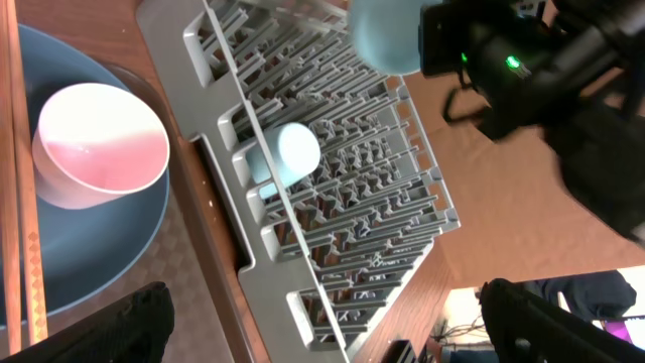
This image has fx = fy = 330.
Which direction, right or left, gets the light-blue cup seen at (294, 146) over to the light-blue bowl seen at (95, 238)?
left
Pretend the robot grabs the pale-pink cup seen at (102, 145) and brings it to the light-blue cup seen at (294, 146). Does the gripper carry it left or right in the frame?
right
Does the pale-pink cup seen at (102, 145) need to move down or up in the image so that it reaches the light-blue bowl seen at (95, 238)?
down
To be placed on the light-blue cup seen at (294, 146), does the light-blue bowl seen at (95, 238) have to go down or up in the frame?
up
